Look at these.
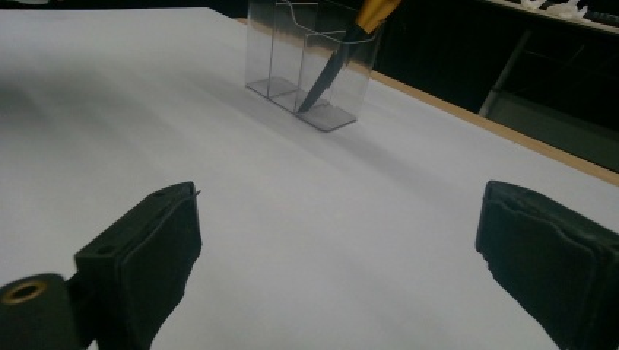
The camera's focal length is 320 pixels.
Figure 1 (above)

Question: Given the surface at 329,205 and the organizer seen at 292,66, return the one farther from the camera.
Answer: the organizer seen at 292,66

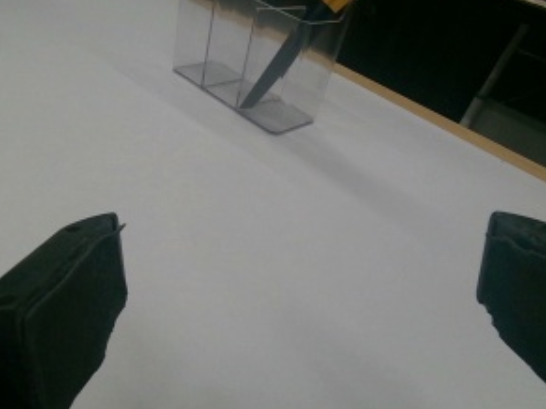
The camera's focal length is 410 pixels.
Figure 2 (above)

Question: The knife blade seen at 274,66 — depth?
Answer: approx. 29.3 cm

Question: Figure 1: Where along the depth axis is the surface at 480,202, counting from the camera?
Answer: approx. 26.6 cm

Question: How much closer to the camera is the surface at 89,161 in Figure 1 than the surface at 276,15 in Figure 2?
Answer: 5.4 cm

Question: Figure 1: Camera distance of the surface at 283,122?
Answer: approx. 31.3 cm

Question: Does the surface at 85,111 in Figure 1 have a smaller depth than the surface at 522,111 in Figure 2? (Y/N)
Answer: Y

